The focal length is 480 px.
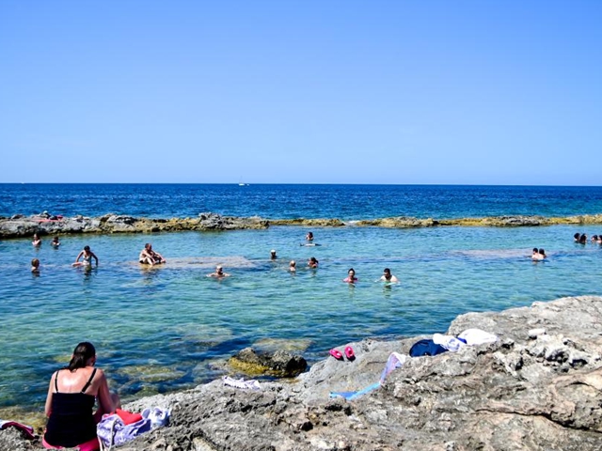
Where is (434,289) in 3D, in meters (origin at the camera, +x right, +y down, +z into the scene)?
(5.73, 2.78, 20.87)

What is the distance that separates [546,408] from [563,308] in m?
6.24

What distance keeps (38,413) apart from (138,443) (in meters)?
6.00

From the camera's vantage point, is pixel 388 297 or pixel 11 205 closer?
pixel 388 297

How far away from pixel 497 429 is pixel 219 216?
144 feet

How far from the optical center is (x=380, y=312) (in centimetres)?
1735

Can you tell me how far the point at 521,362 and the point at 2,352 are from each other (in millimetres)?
12756

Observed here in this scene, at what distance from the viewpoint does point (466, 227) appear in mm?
49847

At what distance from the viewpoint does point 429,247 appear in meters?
35.1

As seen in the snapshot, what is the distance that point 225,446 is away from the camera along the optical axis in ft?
15.0

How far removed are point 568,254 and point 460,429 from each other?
31.5m

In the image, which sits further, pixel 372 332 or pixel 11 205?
pixel 11 205

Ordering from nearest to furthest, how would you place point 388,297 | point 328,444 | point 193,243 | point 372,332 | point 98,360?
point 328,444 → point 98,360 → point 372,332 → point 388,297 → point 193,243

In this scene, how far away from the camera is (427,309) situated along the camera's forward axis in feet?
57.5

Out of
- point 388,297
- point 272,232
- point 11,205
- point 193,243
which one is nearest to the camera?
point 388,297

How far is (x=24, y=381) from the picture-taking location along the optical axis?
1091 centimetres

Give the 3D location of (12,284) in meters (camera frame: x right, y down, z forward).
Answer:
(-13.12, 2.68, 22.00)

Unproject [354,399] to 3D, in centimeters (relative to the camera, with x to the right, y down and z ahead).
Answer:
(68, 222, 617)

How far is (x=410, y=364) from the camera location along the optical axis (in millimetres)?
6538

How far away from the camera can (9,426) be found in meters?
5.82

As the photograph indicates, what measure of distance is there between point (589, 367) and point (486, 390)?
4.05ft

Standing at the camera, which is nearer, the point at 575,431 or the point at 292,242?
the point at 575,431

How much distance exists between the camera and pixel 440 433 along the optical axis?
17.0 feet
